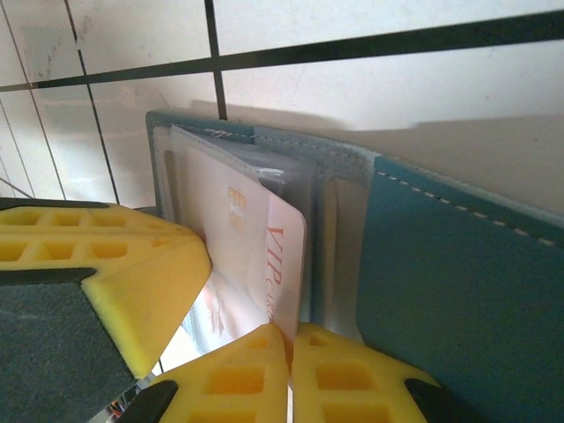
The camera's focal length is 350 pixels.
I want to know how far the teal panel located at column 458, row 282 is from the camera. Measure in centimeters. ~6 centimetres
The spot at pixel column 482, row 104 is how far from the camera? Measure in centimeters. ~6 centimetres
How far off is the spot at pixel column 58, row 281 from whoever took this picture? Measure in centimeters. ~8 centimetres
